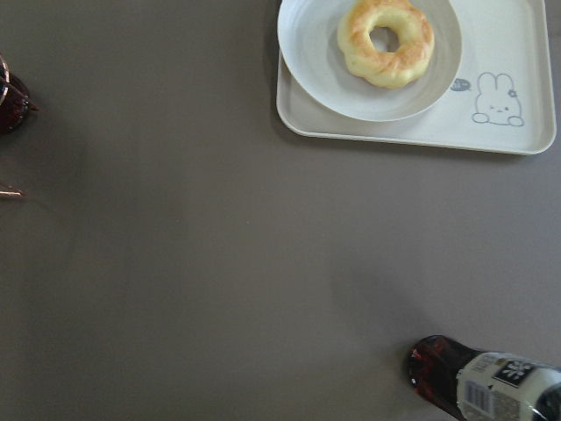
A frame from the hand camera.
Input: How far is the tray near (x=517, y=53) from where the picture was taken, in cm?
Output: Approx. 47 centimeters
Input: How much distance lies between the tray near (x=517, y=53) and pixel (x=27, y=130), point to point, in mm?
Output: Approx. 542 millimeters
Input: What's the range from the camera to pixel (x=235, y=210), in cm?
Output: Approx. 41 centimeters
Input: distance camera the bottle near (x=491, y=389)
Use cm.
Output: Approx. 28 centimeters
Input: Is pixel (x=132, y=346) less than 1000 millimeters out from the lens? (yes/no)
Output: Yes
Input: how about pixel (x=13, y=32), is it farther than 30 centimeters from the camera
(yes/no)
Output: Yes
